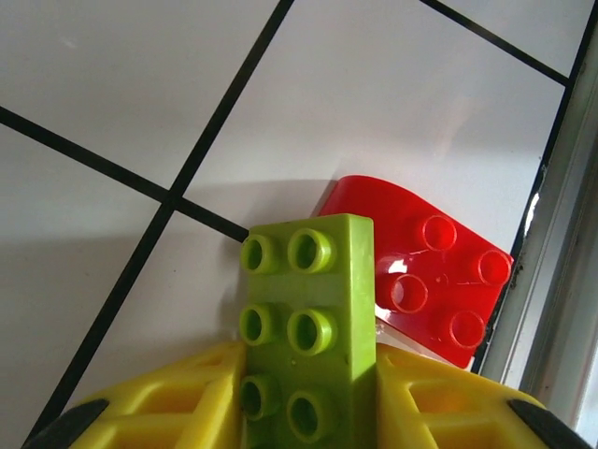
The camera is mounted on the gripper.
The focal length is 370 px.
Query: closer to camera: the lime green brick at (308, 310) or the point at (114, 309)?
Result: I'd say the lime green brick at (308, 310).
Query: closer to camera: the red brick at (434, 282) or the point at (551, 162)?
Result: I'd say the red brick at (434, 282).
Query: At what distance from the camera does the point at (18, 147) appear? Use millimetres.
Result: Close to 94 millimetres.
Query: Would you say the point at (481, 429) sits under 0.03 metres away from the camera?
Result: no
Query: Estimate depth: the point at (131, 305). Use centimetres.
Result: The camera is 9 centimetres from the point at (131, 305).
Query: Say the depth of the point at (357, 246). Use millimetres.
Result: The point at (357, 246) sits about 74 millimetres away.
